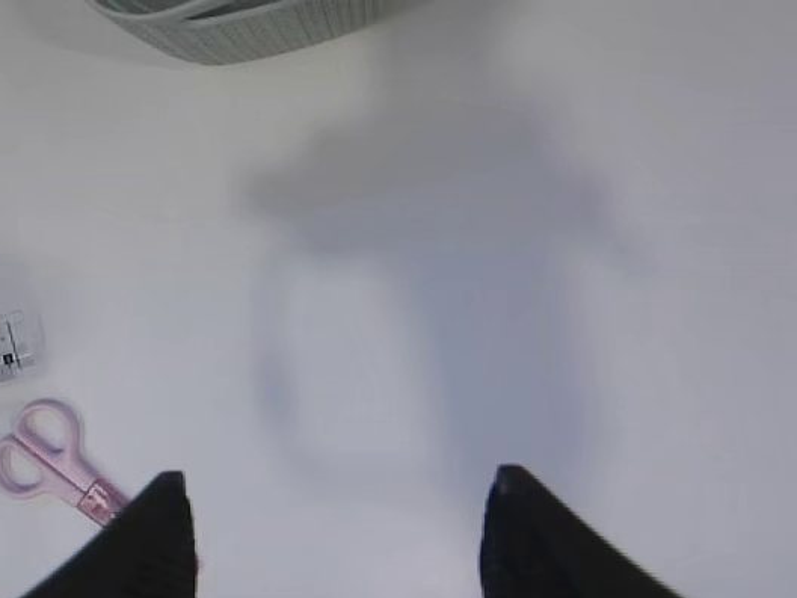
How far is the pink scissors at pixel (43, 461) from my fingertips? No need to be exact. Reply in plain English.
From the fingertips, the distance to the pink scissors at pixel (43, 461) comes to 31cm.
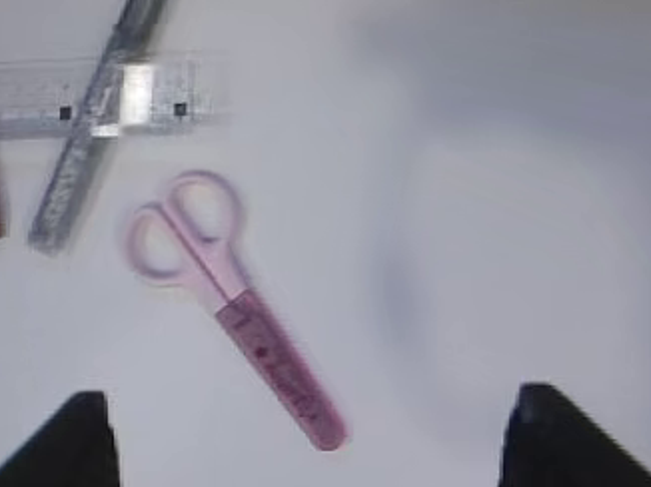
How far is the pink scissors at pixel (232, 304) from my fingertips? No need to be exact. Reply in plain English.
From the fingertips, the distance to the pink scissors at pixel (232, 304) comes to 27cm.
